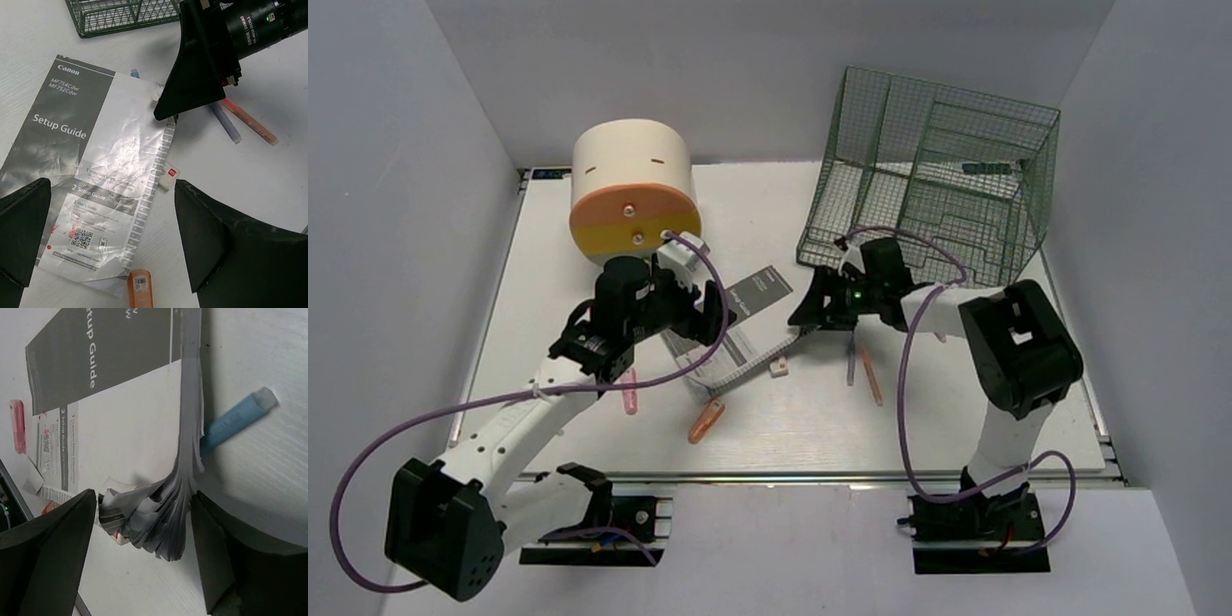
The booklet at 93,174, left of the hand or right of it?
Left.

